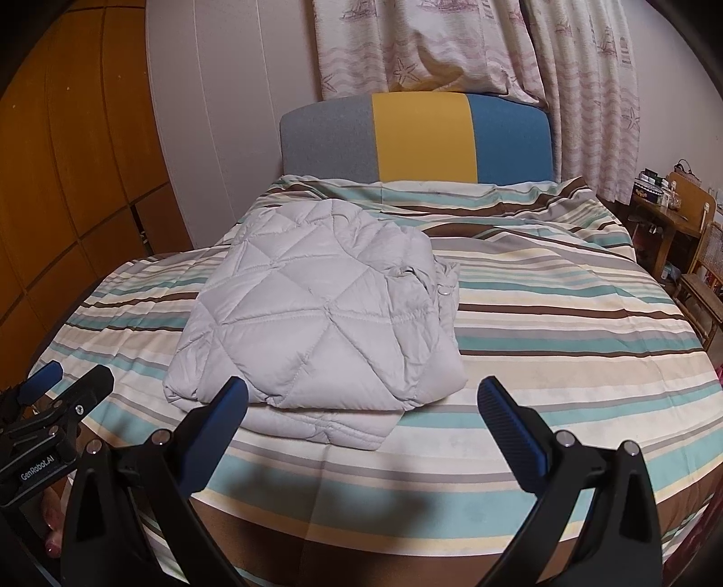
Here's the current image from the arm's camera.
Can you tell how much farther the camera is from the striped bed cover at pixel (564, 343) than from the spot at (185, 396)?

around 7.1 cm

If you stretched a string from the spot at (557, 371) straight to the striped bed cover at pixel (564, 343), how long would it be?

around 5.3 cm

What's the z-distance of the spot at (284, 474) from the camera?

around 20.4 cm

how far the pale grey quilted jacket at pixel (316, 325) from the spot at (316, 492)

around 14.3 cm

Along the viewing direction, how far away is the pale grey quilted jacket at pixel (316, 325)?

around 22.1 cm

